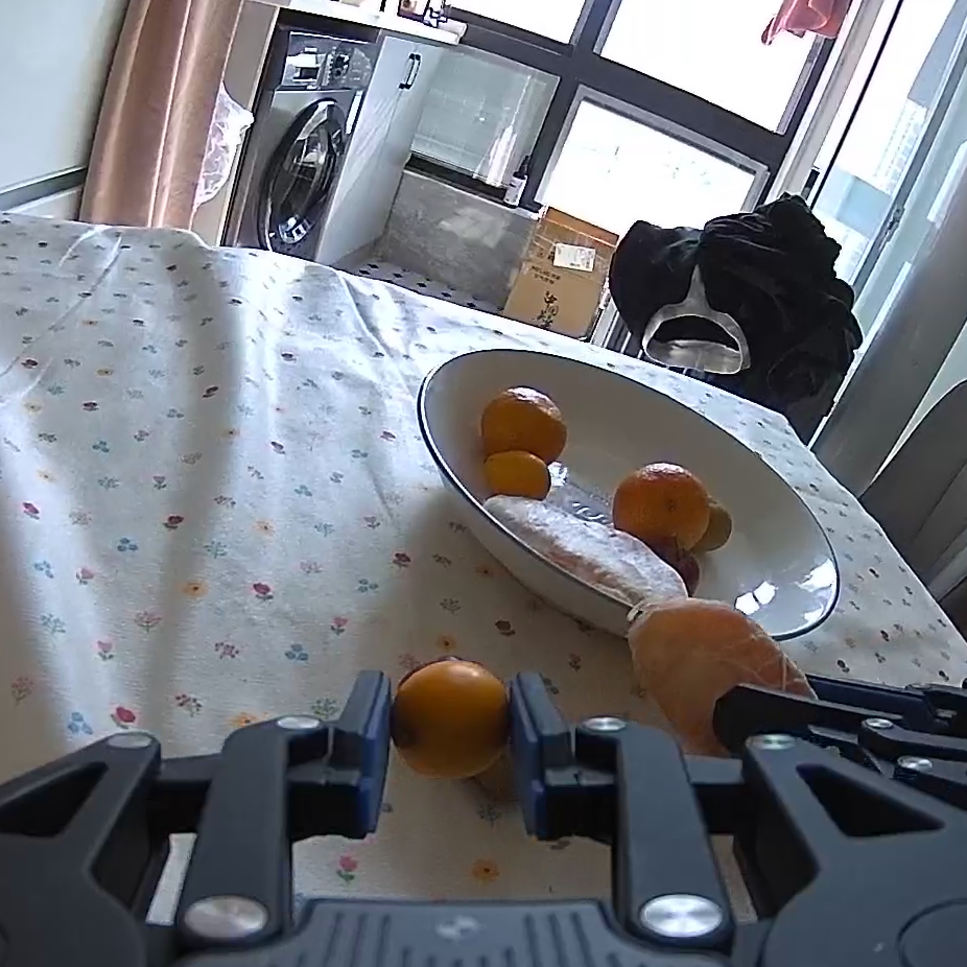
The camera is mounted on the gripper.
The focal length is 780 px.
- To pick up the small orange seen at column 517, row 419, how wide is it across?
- 0.039 m
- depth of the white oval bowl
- 0.349 m
